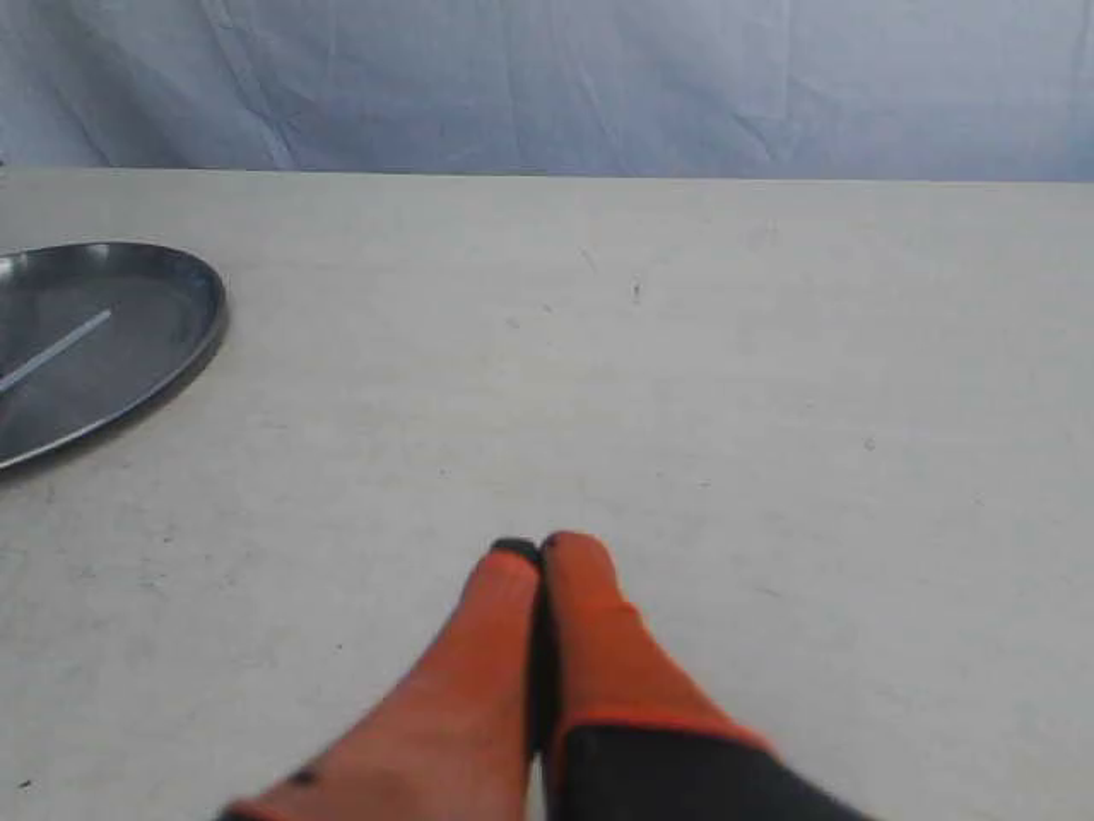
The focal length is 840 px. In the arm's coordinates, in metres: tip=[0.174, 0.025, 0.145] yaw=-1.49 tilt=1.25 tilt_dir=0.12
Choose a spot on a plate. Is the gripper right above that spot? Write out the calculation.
Plate: pixel (163, 366)
Spot straight below the gripper: below the picture
Error right in the picture ≈ -0.236 m
Error up in the picture ≈ 0.311 m
Picture right, in the arm's axes = (cos(yaw), sin(yaw)) = (cos(-1.49), sin(-1.49)) = (0.081, -0.997)
Picture up, in the arm's axes = (-sin(yaw), cos(yaw)) = (0.997, 0.081)
Move = error right × picture right + error up × picture up = -0.236 × (0.081, -0.997) + 0.311 × (0.997, 0.081) = (0.291, 0.260) m
Goal = tip + move = (0.174, 0.025) + (0.291, 0.260) = (0.465, 0.285) m
Distance to move = √(0.291² + 0.260²) = 0.390 m
Lined up (within 0.02 m)? 0.390 ≥ 0.02, so no
